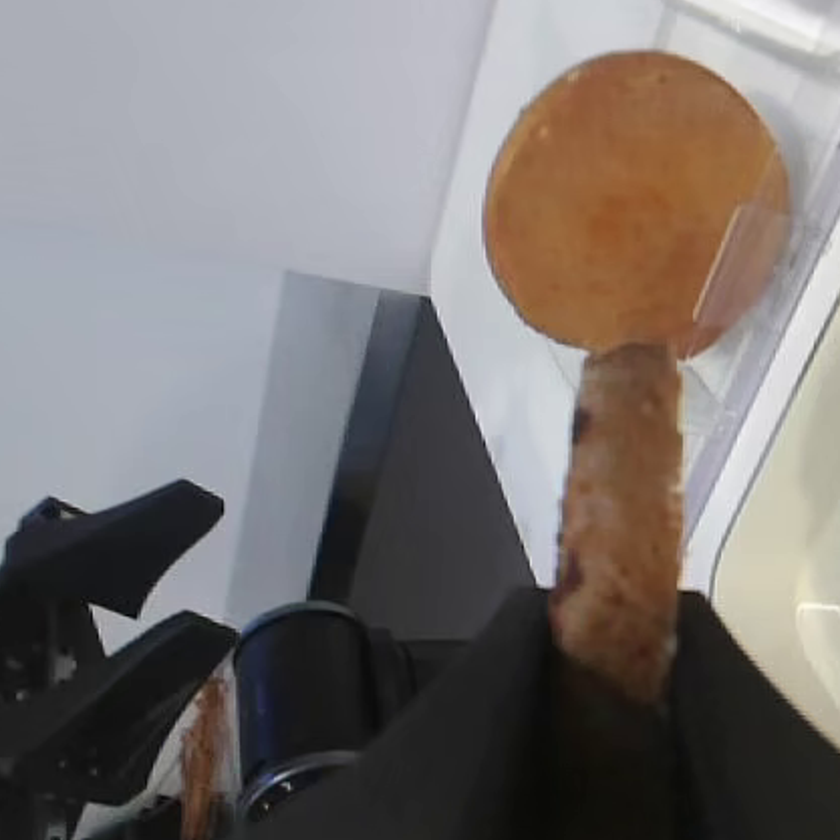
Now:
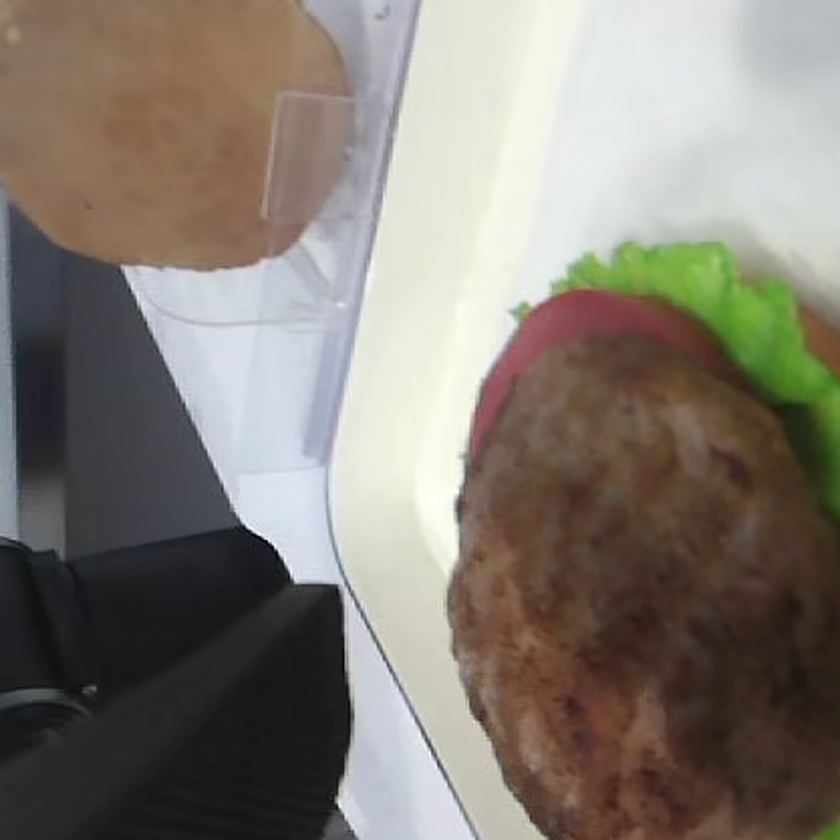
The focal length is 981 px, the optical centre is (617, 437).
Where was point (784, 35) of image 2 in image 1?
out of view
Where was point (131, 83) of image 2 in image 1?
[620, 186]
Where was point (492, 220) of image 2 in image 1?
out of view
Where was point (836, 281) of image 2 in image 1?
out of view
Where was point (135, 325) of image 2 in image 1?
[465, 451]
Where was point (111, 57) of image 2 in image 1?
[611, 161]
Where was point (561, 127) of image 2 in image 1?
out of view
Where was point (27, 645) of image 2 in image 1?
[357, 712]
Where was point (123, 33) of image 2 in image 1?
[626, 142]
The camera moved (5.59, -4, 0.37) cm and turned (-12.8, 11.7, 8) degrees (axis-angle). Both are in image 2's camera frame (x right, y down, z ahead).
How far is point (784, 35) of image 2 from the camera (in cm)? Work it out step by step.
In image 1: out of view, so can't triangulate
Depth by eye: about 16.6 cm
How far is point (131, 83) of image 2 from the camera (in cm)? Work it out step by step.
In image 1: (620, 186)
Lens distortion: small
Without the rotation = (620, 186) rotated by (12.8, -11.7, -8) degrees = (352, -59)
Parallax in x = 352 - 131 = 221 px
Pixels from centre = 352 - 617 = -265 px
Depth = (focal length * move right - pixels from centre * move ahead) / parallax = (981 * 5.59 - (-265) * 0.37) / 221 = (5483.79 - (-98.05)) / 221 = 5581.84 / 221 = 25.3 cm
